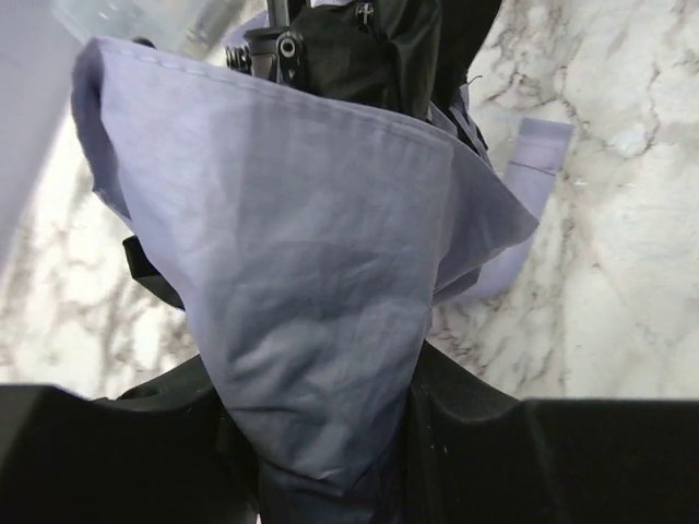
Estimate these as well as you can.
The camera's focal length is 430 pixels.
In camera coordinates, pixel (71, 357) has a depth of 16 inches.
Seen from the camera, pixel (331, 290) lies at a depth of 3 inches.
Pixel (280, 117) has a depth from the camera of 3 inches.
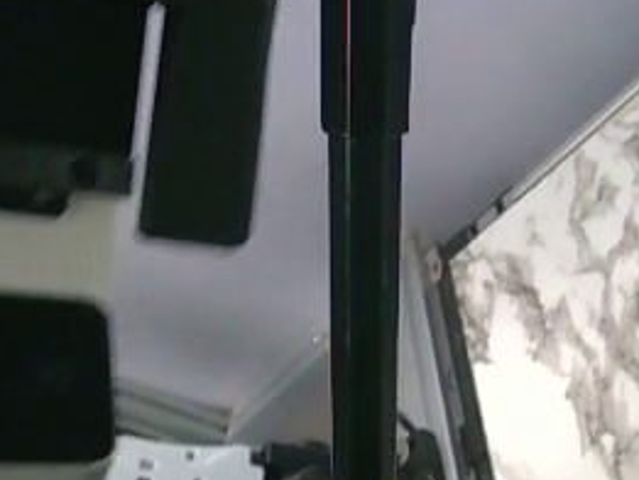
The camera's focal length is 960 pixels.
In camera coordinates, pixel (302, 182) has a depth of 31 inches.
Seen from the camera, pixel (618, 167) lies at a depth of 25 inches.
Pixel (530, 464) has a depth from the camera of 23 inches.
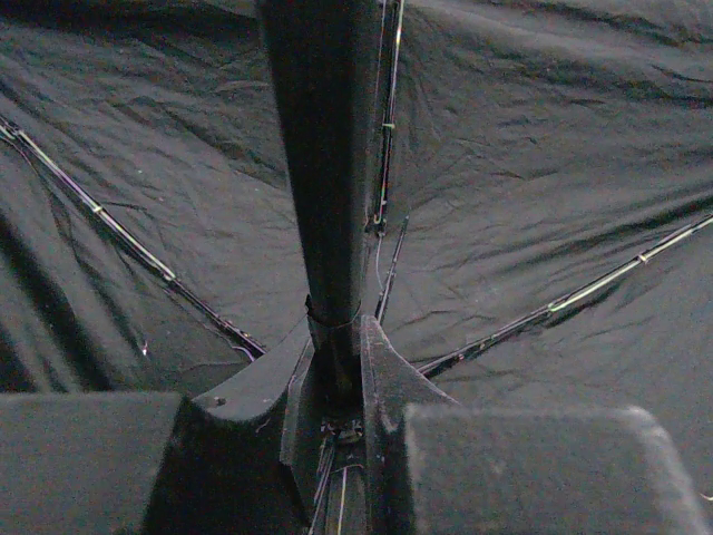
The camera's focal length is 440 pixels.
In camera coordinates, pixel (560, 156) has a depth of 13 inches.
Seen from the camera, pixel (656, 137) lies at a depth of 13 inches.
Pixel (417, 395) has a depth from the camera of 3 inches.
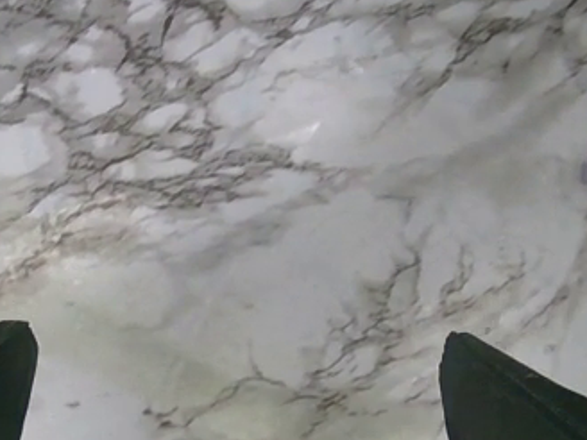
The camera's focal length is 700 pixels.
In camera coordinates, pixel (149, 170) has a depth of 12 inches.
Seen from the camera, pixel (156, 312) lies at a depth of 12 inches.
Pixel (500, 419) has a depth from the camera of 4 inches.
